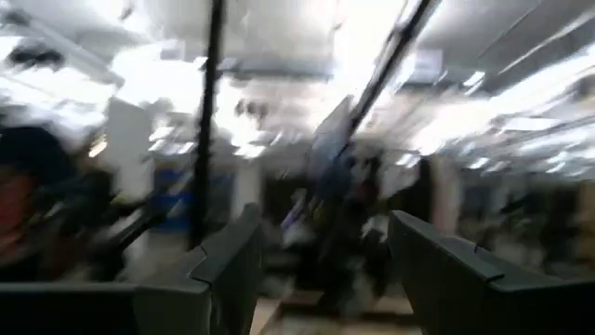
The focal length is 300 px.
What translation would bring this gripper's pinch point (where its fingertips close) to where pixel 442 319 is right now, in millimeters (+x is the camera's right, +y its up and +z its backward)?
(24, -18, 36)

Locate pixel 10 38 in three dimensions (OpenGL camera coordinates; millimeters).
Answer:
(-3076, 1371, -3163)

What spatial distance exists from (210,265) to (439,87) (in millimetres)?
3882

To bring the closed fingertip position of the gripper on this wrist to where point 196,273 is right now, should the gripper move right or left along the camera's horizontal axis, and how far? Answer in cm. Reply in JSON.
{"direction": "left", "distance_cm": 3.2}

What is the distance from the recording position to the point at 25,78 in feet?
10.881

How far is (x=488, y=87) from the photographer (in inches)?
133.52

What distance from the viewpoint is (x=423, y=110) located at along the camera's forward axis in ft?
12.359

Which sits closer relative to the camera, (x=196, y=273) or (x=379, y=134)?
(x=196, y=273)

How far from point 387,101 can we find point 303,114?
1.049 metres

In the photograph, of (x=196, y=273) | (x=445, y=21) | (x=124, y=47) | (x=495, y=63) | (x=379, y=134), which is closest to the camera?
(x=196, y=273)

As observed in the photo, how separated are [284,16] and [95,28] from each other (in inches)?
83.72

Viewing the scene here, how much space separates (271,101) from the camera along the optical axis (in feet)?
12.469

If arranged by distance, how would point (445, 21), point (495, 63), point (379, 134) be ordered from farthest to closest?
point (379, 134) → point (495, 63) → point (445, 21)

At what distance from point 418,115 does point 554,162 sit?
6.219 ft

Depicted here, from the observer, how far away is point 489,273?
6.1cm

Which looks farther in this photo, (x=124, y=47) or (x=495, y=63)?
(x=124, y=47)

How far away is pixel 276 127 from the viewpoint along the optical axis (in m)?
3.843

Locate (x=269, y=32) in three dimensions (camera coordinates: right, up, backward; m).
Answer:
(-0.349, 1.443, -3.179)

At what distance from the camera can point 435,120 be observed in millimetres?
3873

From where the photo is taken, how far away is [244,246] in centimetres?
7.9

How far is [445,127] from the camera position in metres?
3.959

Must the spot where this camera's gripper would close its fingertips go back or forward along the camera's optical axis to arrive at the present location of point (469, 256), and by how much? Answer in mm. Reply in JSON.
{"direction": "back", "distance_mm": 40}

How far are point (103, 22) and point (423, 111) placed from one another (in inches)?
148.89

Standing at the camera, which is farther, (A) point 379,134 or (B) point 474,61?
(A) point 379,134

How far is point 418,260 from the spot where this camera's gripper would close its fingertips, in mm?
35

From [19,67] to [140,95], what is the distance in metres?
1.232

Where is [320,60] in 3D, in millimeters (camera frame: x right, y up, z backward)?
(207, 1242, -3446)
